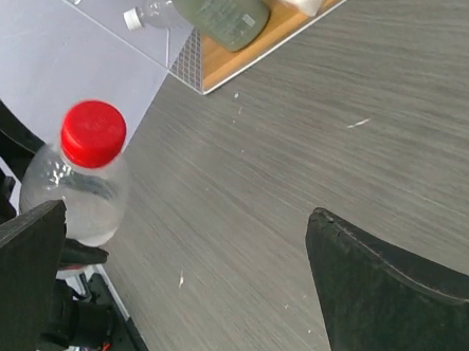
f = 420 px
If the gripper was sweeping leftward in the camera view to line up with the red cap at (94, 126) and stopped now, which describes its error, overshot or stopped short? Stopped short.
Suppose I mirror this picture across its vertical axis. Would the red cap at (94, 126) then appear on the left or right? Right.
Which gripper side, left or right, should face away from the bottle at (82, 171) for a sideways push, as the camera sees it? Right.
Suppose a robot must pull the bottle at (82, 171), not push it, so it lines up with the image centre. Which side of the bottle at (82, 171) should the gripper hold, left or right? Right.
